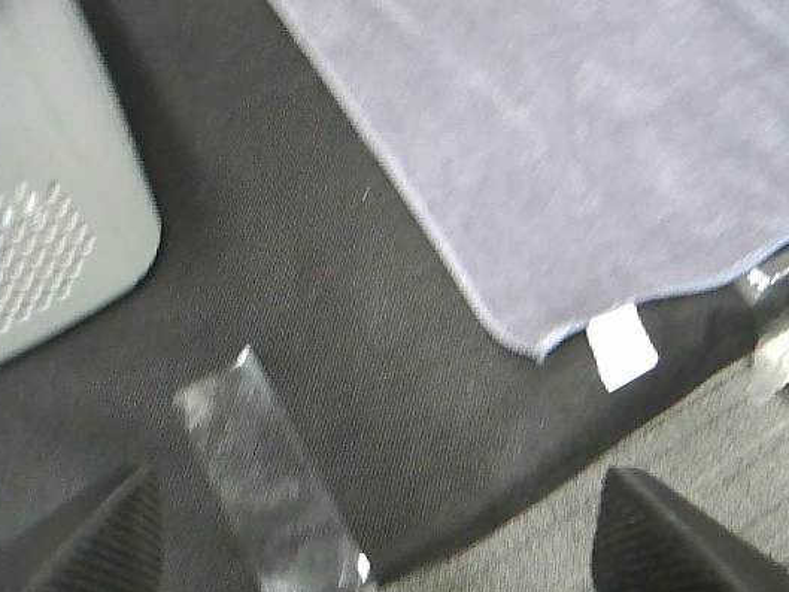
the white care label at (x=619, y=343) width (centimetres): 3.0
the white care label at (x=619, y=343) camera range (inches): 14.9
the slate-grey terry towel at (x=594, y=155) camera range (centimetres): 43.4
